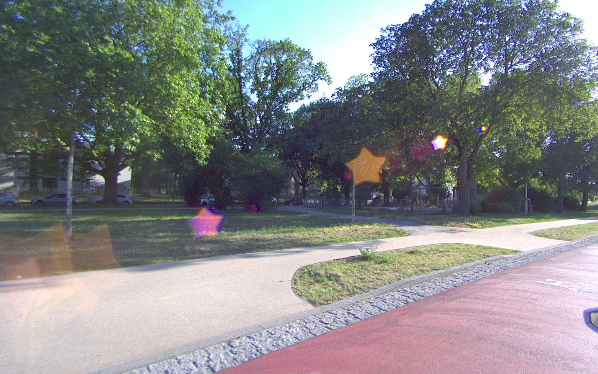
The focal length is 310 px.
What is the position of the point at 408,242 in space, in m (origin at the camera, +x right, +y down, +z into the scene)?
(3.43, 1.63, 9.80)

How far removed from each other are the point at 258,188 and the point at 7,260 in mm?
15264

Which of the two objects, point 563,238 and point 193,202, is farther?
point 193,202

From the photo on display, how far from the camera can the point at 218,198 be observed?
2482 centimetres

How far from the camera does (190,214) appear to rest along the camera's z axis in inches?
718

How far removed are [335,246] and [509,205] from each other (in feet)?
79.2

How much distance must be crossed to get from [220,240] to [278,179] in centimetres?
1241

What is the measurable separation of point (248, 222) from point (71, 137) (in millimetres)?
8383

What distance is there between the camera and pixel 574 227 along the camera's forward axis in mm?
15966

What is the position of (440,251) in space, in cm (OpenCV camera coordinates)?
(377, 160, 830)

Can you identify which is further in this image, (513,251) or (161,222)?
(161,222)

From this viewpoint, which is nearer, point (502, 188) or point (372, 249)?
point (372, 249)

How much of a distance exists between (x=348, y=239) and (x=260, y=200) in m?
13.3

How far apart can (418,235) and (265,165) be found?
41.5 ft

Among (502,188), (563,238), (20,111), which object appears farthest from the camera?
(502,188)

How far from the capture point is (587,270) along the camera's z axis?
6.38 m

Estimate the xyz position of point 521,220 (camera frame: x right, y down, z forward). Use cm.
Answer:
(1399, 192, 1948)

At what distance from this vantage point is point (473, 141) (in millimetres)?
19392

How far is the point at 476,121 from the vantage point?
1728 cm

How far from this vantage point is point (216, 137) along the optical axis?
26550mm

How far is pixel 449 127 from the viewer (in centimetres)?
1801

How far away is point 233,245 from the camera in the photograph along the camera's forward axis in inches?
331

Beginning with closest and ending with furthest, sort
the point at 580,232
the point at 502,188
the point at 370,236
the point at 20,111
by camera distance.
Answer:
the point at 20,111
the point at 370,236
the point at 580,232
the point at 502,188
